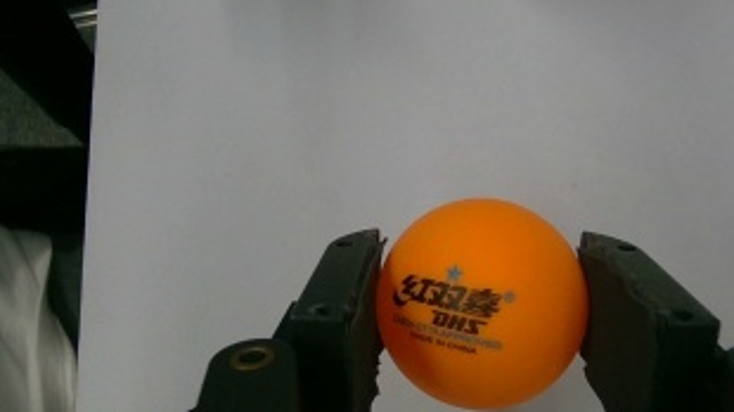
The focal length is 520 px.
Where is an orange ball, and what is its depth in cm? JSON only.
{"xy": [481, 297], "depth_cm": 6.9}
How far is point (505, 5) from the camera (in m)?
0.20
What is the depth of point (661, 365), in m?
0.07
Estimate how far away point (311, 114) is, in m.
0.19
